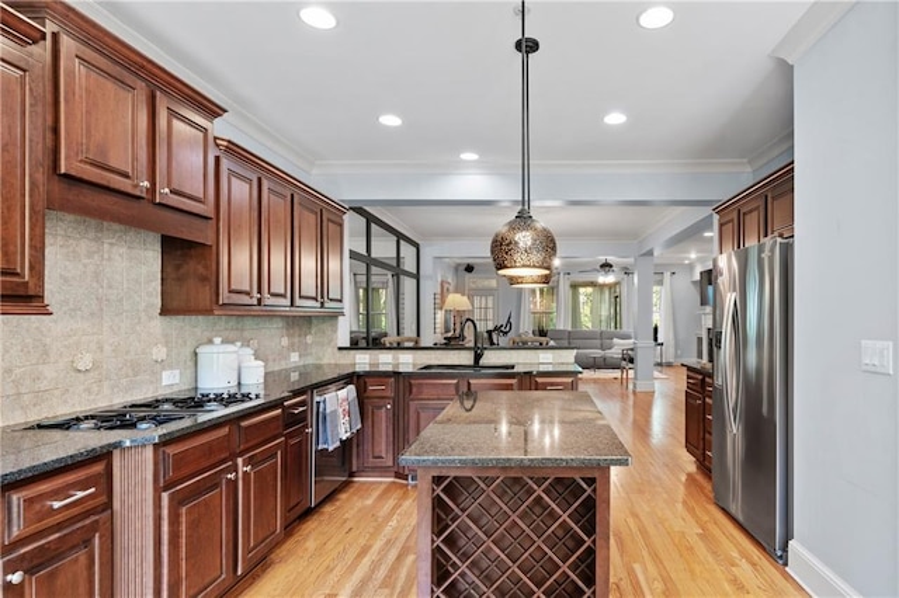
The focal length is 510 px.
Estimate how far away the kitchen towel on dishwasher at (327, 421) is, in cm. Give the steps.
Edge pixels: (327, 393), (329, 450)
Real span ≈ 38.8 cm
Span in the image = √((329 − 327)² + (450 − 393)²) = 57 px
Depth = focal length × real span ÷ span in the image = 510 × 38.8 ÷ 57 = 347.2 cm
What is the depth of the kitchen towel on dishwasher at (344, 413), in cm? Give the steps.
Edge pixels: (341, 389), (345, 439)
Real span ≈ 36.4 cm
Span in the image = √((345 − 341)² + (439 − 389)²) = 50 px
Depth = focal length × real span ÷ span in the image = 510 × 36.4 ÷ 50 = 371.3 cm
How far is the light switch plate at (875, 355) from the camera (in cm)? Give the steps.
Edge pixels: (877, 340), (877, 373)
Real span ≈ 13.3 cm
Span in the image = 373 − 340 = 33 px
Depth = focal length × real span ÷ span in the image = 510 × 13.3 ÷ 33 = 205.5 cm
